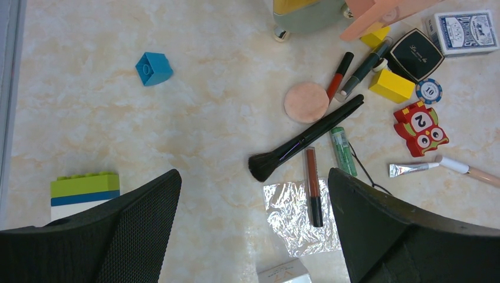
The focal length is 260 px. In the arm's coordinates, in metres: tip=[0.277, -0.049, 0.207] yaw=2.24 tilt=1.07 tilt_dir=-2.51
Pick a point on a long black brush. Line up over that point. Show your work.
Long black brush: at (265, 162)
Spot straight below the gripper: (244, 185)
Error right in the image ≈ 0.026 m
Error up in the image ≈ 0.028 m
Image right, in the arm's axes = (cos(yaw), sin(yaw)) = (cos(2.24), sin(2.24)) = (-0.620, 0.784)
Image up, in the arm's axes = (-sin(yaw), cos(yaw)) = (-0.784, -0.620)
Move = error right × image right + error up × image up = 0.026 × (-0.620, 0.784) + 0.028 × (-0.784, -0.620) = (-0.038, 0.003) m
New position = tip + move = (0.277, -0.049) + (-0.038, 0.003) = (0.239, -0.046) m
Distance to move = √((-0.038)² + 0.003²) = 0.038 m
Lined up to begin with (within 0.02 m)? 0.038 ≥ 0.02, so no
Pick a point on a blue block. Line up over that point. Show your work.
Blue block: at (153, 68)
Spot straight below the gripper: (244, 185)
Error right in the image ≈ -0.116 m
Error up in the image ≈ 0.142 m
Image right, in the arm's axes = (cos(yaw), sin(yaw)) = (cos(2.24), sin(2.24)) = (-0.620, 0.784)
Image up, in the arm's axes = (-sin(yaw), cos(yaw)) = (-0.784, -0.620)
Move = error right × image right + error up × image up = -0.116 × (-0.620, 0.784) + 0.142 × (-0.784, -0.620) = (-0.039, -0.179) m
New position = tip + move = (0.277, -0.049) + (-0.039, -0.179) = (0.238, -0.228) m
Distance to move = √((-0.039)² + (-0.179)²) = 0.183 m
Lined up to begin with (within 0.02 m)? 0.183 ≥ 0.02, so no
